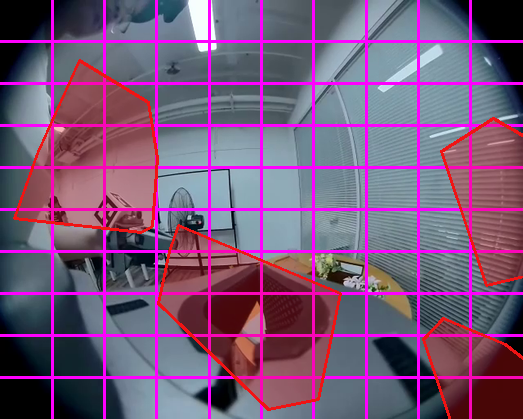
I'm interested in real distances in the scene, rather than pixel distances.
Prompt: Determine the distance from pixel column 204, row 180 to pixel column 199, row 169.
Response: The distance is about 0.47 meters.

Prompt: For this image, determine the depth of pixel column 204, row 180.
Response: Depth: 1.82 meters.

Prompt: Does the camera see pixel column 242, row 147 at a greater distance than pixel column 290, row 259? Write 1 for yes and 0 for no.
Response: 1

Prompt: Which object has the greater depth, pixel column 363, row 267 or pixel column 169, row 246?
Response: The farther one is pixel column 363, row 267.

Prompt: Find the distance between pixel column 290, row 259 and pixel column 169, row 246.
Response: approx 0.82 meters

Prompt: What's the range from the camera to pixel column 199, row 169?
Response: Estimated at 2.10 meters.

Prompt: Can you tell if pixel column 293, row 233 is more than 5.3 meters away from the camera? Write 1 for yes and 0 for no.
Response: 0

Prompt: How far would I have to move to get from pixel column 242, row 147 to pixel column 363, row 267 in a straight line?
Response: Best guess: 2.35 meters.

